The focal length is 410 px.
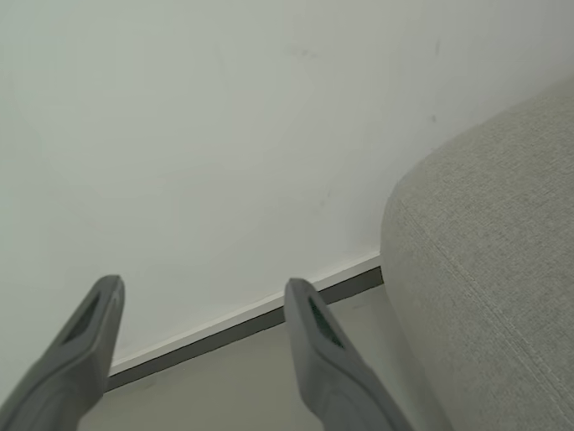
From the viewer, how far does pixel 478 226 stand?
1.072ft

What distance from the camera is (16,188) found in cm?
60.8

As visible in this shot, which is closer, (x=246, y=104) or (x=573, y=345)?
(x=573, y=345)

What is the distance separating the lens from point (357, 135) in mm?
660

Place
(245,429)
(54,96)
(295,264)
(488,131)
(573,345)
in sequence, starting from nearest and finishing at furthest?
(573,345), (488,131), (54,96), (245,429), (295,264)

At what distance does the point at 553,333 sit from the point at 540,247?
5.8 cm

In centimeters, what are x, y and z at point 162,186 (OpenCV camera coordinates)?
(-20.1, -4.9, 64.7)

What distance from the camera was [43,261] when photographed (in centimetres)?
67.4

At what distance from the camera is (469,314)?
0.297 meters

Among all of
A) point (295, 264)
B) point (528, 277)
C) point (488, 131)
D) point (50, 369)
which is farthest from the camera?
point (295, 264)

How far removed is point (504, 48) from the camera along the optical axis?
63.4 cm

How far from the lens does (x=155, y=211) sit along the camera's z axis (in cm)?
66.4

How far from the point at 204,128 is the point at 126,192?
6.46 inches

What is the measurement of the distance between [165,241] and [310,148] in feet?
0.938

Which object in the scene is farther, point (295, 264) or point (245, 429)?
point (295, 264)

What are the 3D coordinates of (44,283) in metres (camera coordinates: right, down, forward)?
(-0.456, 0.125, 0.696)

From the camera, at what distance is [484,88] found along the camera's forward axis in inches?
25.89

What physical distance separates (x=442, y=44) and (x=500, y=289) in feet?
1.445

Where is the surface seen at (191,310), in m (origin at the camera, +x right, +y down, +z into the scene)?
(-0.187, 0.185, 0.772)

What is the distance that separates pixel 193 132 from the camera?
2.023 feet

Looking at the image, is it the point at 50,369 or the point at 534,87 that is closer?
the point at 50,369

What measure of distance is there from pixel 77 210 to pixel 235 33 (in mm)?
369

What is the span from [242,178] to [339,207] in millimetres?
172
